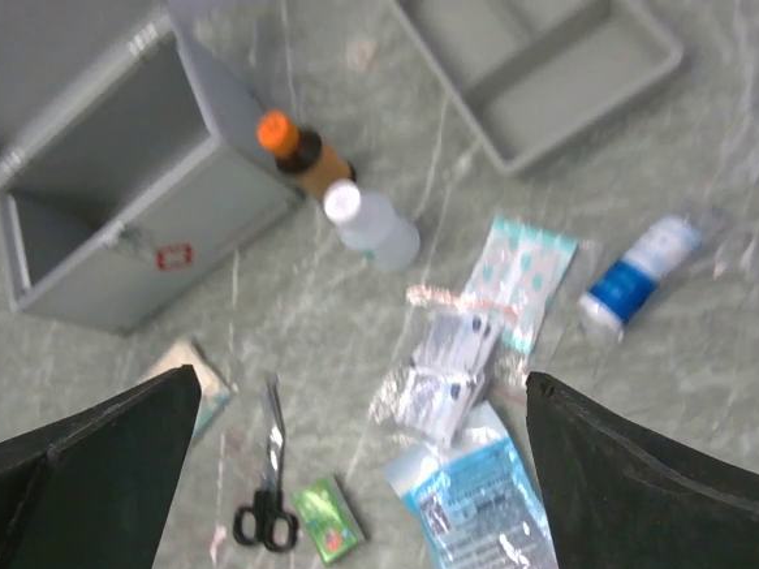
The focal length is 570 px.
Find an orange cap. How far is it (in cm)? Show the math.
Position in the image: (277, 133)
Opposite edges: (262, 118), (294, 150)
Size in pixels = √((294 − 262)² + (150 − 118)²) = 45 px
Actual size ≈ 3.7 cm
Distance from the camera = focal length × actual size ÷ size in pixels = 570 × 3.7 ÷ 45 = 46.9 cm
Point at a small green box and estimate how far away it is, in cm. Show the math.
Position in the image: (320, 504)
Opposite edges: (310, 486), (345, 553)
Size in pixels = √((345 − 310)² + (553 − 486)²) = 76 px
Actual size ≈ 5.6 cm
Distance from the camera = focal length × actual size ÷ size in pixels = 570 × 5.6 ÷ 76 = 42.0 cm
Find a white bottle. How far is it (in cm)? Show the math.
Position in the image: (378, 233)
Opposite edges: (349, 247), (391, 203)
Size in pixels = √((391 − 349)² + (247 − 203)²) = 61 px
Actual size ≈ 4.4 cm
Distance from the camera = focal length × actual size ÷ size in pixels = 570 × 4.4 ÷ 61 = 41.1 cm
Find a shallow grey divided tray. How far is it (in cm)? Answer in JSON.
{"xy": [542, 64], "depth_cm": 45.6}
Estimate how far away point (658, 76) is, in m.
0.380
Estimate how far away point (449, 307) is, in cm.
44.1
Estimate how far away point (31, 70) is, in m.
0.530
